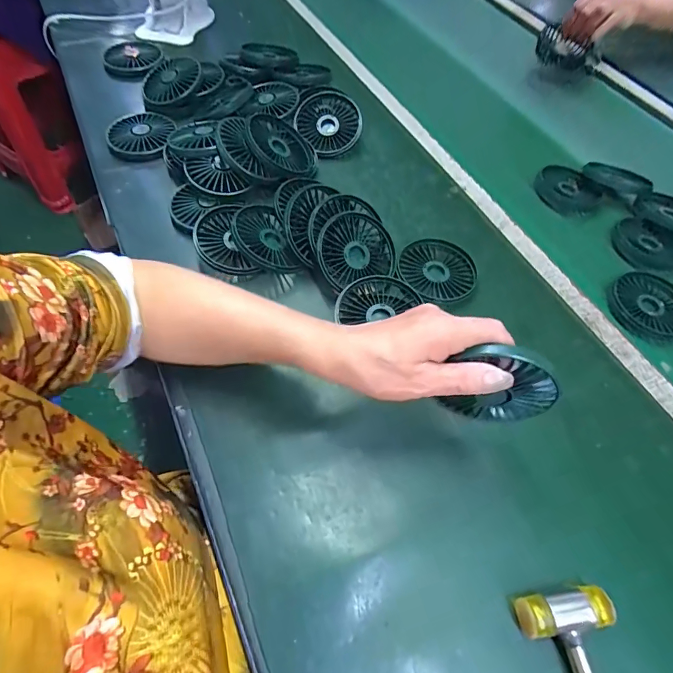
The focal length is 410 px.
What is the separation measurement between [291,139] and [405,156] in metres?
0.158

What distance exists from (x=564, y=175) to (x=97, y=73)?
660 millimetres

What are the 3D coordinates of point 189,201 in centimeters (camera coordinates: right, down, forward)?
(-16.6, -15.3, 46.5)

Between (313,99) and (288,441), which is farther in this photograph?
(313,99)

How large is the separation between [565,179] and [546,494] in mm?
433

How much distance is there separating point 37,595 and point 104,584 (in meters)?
0.028

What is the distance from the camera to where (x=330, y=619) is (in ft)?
0.928

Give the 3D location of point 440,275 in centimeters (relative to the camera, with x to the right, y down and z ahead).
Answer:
(11.4, -6.7, 44.9)

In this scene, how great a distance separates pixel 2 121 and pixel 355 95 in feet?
3.288

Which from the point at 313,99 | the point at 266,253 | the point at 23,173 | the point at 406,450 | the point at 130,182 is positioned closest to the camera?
the point at 406,450

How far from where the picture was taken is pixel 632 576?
1.013 ft

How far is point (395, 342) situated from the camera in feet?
0.864

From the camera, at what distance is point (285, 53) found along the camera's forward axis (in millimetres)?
632

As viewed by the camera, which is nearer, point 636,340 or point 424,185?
point 636,340

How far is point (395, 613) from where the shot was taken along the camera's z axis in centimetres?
29.0

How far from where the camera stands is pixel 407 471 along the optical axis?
0.341 m

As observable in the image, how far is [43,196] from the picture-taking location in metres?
1.247

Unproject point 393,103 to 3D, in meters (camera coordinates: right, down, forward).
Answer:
(0.083, -0.341, 0.600)

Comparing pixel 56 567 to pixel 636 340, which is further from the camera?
pixel 636 340

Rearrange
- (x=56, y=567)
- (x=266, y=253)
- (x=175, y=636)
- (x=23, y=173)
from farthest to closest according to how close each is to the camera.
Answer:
(x=23, y=173)
(x=266, y=253)
(x=175, y=636)
(x=56, y=567)

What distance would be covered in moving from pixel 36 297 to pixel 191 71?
461mm

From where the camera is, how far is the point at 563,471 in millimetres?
346

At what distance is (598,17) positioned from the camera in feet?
2.205
